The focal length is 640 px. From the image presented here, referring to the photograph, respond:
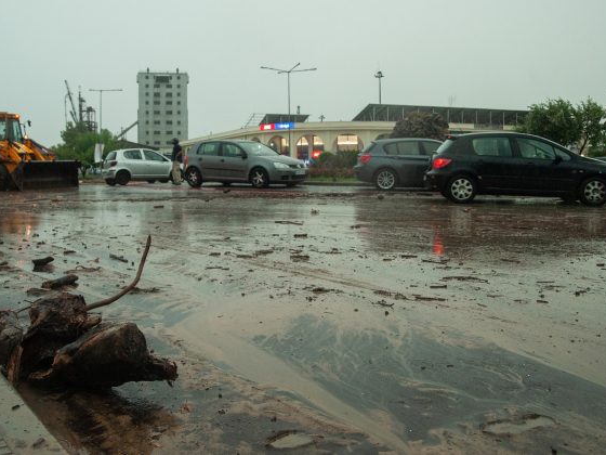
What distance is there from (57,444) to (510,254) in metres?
5.83

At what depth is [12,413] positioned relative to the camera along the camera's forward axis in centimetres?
271

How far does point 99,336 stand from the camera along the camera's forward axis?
3.22m

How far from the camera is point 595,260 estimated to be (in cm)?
686

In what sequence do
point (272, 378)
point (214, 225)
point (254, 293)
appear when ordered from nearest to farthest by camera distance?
point (272, 378)
point (254, 293)
point (214, 225)

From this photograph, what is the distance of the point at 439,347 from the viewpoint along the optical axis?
12.7 ft

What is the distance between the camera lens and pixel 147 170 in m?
28.6

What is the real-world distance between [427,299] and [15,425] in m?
3.24

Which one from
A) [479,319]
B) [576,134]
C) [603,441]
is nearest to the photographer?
[603,441]

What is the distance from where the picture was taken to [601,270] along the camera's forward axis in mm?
6287

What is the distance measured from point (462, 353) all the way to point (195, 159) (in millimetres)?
19848

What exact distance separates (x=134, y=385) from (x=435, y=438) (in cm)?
154

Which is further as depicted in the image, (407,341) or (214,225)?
(214,225)

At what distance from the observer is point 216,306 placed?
488 centimetres

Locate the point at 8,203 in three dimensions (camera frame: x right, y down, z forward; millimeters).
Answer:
(-7946, -657, 16923)

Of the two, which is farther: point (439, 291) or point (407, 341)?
point (439, 291)

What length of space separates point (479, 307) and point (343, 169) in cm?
2877

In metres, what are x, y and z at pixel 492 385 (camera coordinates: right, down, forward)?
(0.96, 0.79, 3.28)

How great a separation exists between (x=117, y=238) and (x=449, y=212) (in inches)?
263

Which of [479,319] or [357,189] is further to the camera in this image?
[357,189]

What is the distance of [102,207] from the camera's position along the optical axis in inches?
576

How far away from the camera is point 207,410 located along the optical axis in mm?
2963

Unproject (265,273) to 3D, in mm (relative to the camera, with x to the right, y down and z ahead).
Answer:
(-354, 435, 6049)
